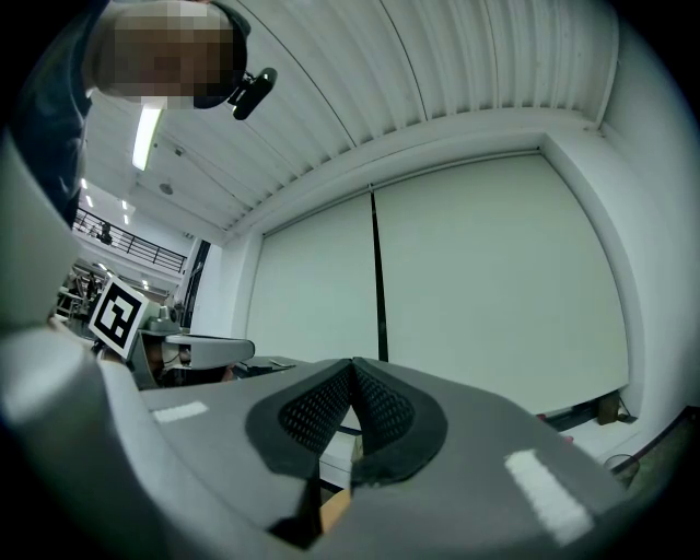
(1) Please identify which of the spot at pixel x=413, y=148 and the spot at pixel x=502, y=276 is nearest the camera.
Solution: The spot at pixel x=502, y=276
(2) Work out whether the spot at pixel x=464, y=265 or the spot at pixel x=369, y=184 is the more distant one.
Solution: The spot at pixel x=369, y=184
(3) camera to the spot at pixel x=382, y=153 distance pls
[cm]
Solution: About 127.7 cm
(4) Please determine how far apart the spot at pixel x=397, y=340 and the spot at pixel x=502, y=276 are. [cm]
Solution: About 79.0 cm
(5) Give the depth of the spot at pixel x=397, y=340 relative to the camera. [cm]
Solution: About 104.8 cm
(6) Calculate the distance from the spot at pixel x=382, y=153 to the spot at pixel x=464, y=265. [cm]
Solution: About 118.4 cm
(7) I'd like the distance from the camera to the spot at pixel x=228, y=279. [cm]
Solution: About 209.9 cm
